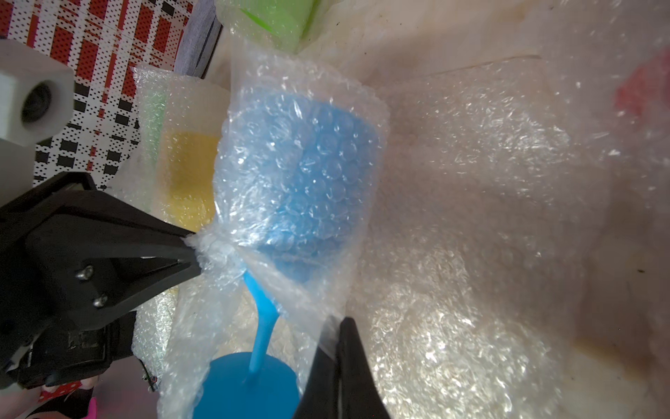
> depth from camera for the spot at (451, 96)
0.170m.
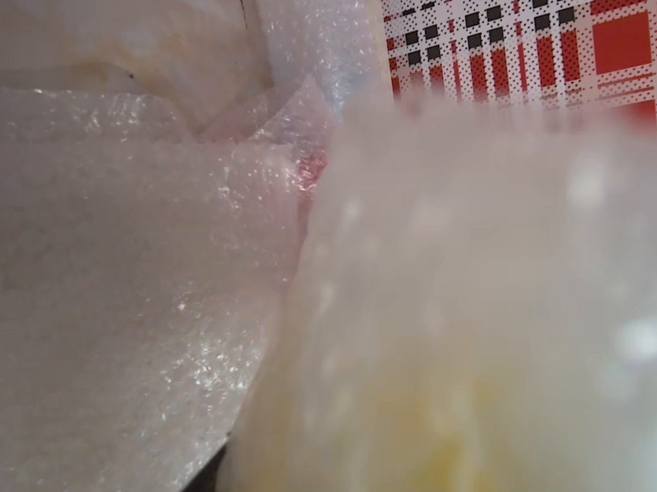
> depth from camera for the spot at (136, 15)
0.218m.
